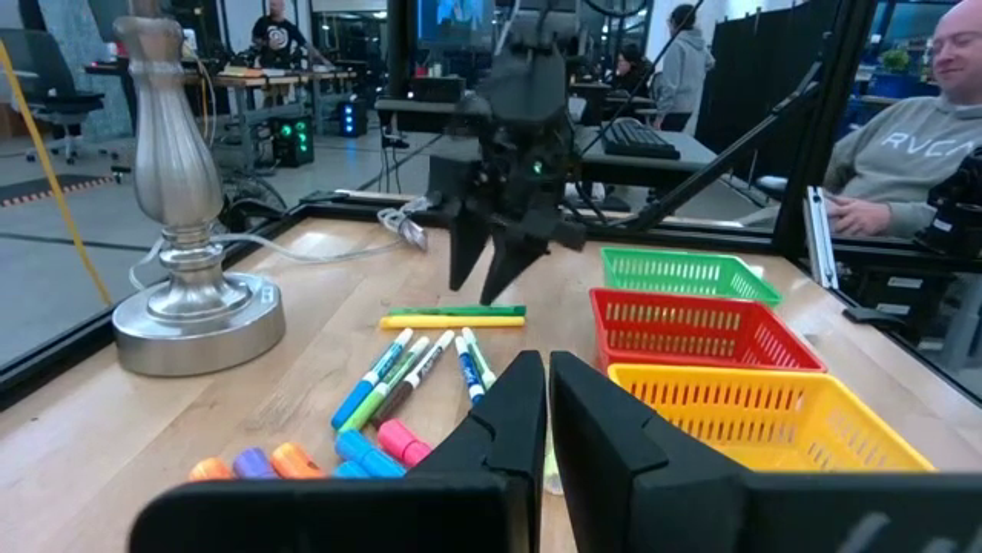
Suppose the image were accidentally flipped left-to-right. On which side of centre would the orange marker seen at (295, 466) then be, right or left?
right
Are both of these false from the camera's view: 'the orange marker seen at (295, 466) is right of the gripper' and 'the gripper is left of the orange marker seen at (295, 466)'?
yes
